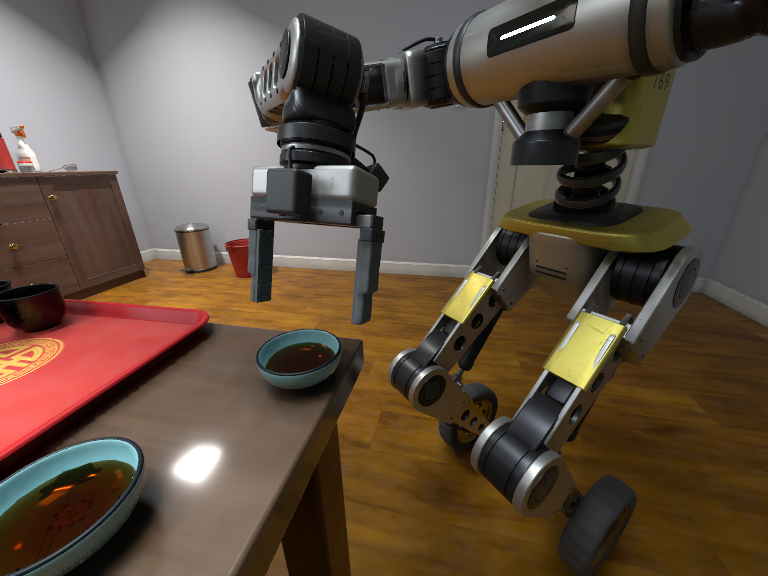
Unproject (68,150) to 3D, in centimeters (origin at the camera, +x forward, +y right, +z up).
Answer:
(226.7, -231.4, 100.9)

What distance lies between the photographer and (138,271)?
7.993ft

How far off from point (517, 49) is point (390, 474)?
97.4cm

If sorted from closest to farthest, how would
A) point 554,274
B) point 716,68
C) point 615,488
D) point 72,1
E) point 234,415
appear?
1. point 234,415
2. point 554,274
3. point 615,488
4. point 716,68
5. point 72,1

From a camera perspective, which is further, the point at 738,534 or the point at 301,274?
the point at 301,274

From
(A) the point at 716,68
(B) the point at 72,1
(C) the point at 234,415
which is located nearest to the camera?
(C) the point at 234,415

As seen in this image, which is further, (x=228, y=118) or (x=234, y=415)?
(x=228, y=118)

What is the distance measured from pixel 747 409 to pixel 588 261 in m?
1.181

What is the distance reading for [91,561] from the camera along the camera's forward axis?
0.561 feet

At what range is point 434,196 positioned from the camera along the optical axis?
221.4cm

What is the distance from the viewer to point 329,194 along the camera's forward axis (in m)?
0.255

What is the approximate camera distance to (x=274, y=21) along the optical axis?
2035mm

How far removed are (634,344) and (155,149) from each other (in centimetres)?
333.3

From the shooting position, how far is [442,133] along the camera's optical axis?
2.057 metres

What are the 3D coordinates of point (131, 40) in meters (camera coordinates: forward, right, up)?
(2.284, -1.866, 1.829)

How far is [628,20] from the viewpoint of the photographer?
0.297m

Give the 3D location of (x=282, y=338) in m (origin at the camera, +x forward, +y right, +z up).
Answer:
(0.335, -0.110, -0.055)

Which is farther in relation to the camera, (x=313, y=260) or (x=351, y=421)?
(x=313, y=260)

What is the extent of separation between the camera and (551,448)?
17.74 inches

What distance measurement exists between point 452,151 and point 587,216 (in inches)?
68.87

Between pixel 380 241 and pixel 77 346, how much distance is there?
396 mm

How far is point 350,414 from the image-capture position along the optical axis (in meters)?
1.089

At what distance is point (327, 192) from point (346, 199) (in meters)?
0.018
